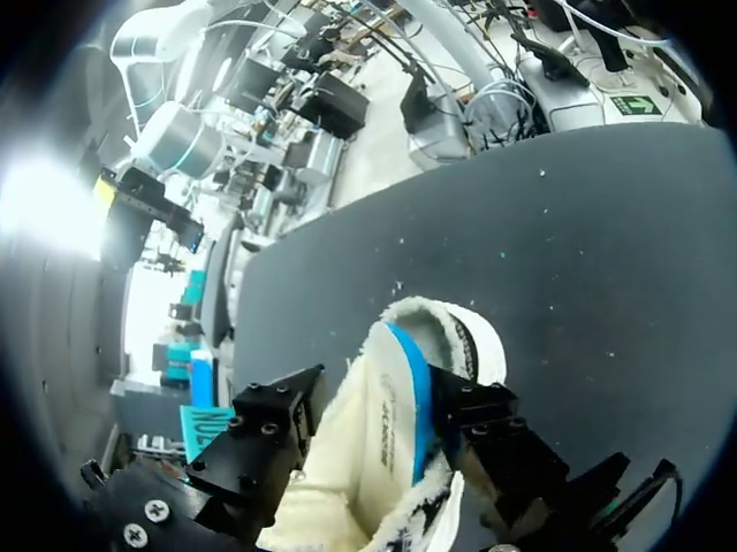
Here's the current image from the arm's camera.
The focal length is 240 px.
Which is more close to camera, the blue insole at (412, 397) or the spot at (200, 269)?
The blue insole at (412, 397).
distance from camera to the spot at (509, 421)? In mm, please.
65mm.
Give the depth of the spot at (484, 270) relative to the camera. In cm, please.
14.7cm.
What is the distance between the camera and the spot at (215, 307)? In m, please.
1.014m.
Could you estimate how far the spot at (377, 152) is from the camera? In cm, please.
151.9cm.
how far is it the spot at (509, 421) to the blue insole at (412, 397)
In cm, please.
3.9cm.
